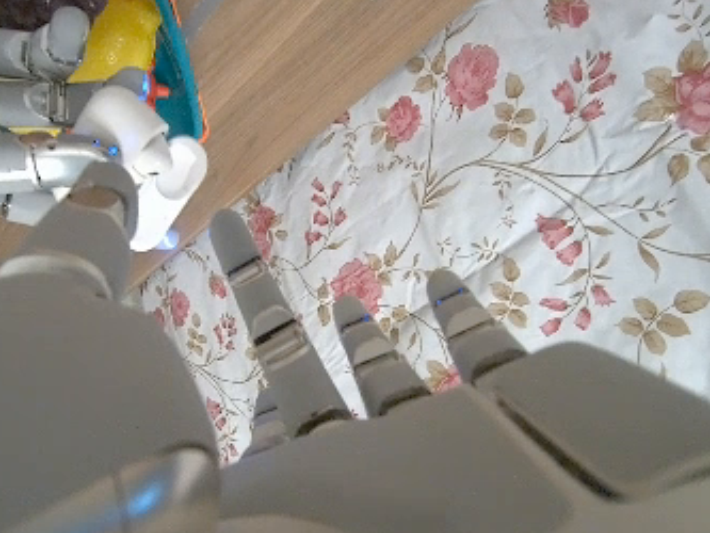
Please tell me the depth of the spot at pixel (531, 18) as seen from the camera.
556 millimeters
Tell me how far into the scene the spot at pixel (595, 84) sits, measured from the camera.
524 millimeters
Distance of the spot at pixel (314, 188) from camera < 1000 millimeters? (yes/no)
yes
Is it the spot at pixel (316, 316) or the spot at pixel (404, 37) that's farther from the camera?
the spot at pixel (316, 316)
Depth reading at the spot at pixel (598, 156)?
524 millimeters
